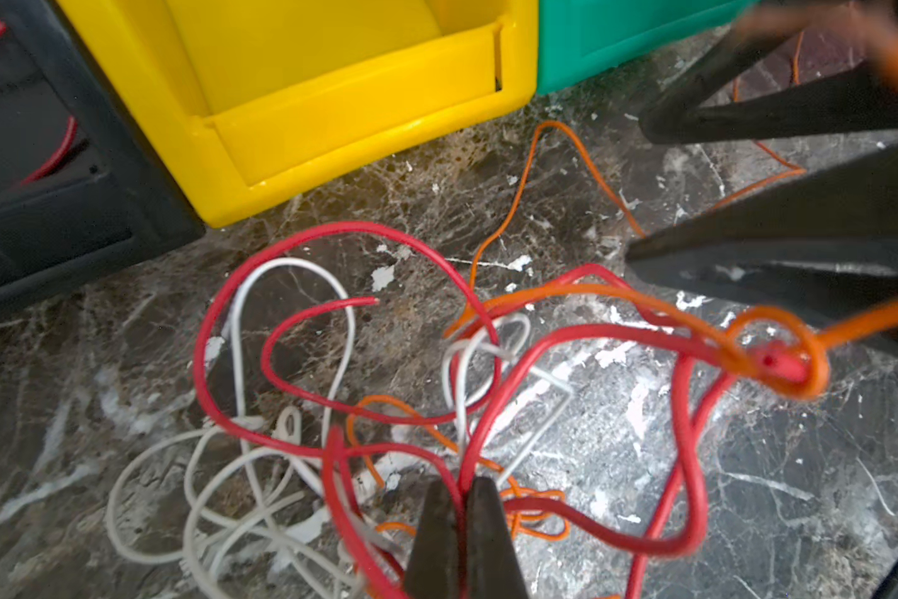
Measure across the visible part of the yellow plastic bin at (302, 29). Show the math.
True size ≈ 12.2 cm
Edges: (93, 56), (536, 56)
Apparent size = 536 − 93 = 443 px
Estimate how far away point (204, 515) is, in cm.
13.8
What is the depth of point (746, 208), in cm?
10.0
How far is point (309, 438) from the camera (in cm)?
14.8
